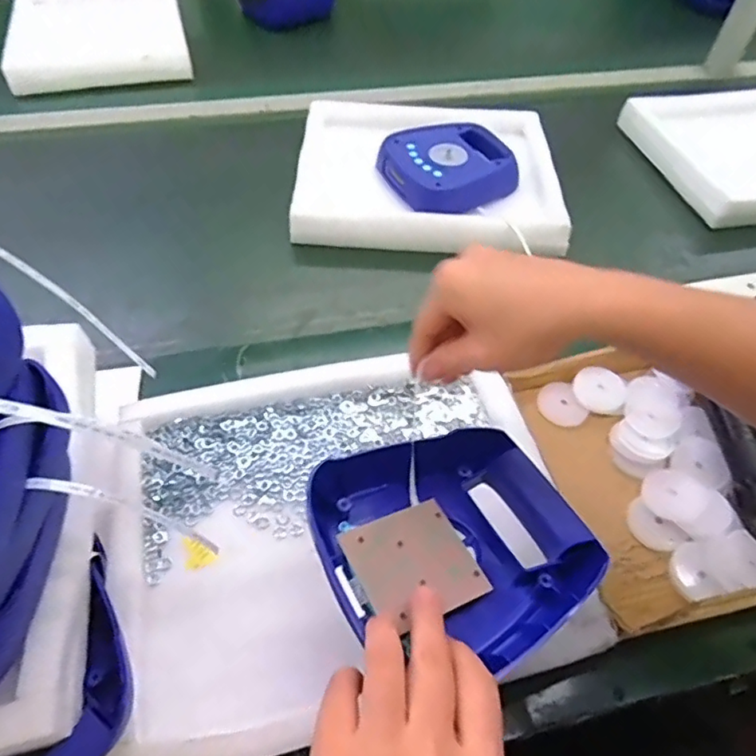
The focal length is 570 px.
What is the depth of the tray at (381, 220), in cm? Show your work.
Edge pixels: (290, 204), (570, 218)
Actual size ≈ 39.3 cm
Apparent size = √((570 - 290)² + (218 - 204)²) = 280 px
Distance = focal length × actual size / apparent size = 570 × 39.3 / 280 = 80.0 cm
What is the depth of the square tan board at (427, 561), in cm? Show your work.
Edge pixels: (395, 512), (446, 613)
Actual size ≈ 7.5 cm
Apparent size = √((446 - 395)² + (613 - 512)²) = 113 px
Distance = focal length × actual size / apparent size = 570 × 7.5 / 113 = 37.8 cm
